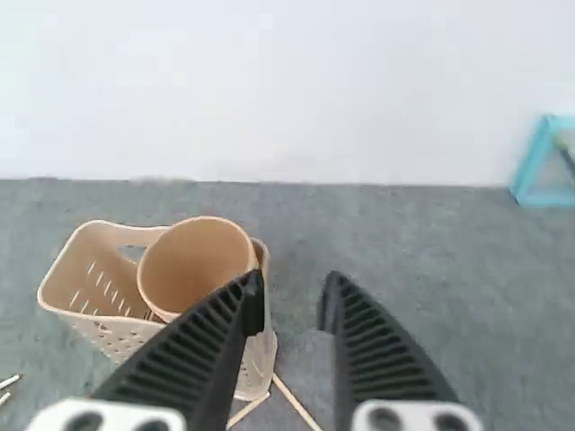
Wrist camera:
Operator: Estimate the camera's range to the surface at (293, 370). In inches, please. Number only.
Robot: 15.1
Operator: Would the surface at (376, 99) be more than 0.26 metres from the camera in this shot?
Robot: yes
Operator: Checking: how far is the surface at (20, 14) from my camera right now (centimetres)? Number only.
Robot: 43.3
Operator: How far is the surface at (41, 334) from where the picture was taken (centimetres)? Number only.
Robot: 42.7
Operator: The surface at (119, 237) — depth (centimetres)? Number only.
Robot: 31.5
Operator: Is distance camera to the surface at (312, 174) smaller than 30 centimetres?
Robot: no
